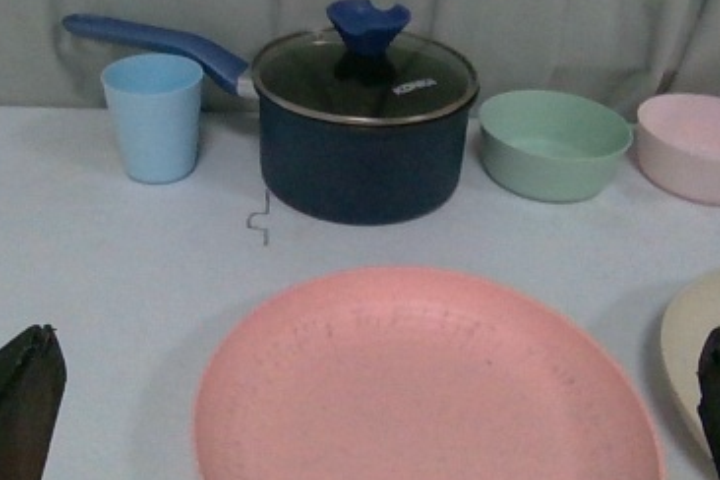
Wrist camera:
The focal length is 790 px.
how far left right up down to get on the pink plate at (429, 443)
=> 6.4 centimeters right, 26.5 centimeters down
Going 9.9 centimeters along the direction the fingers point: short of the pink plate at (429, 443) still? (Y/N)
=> Y
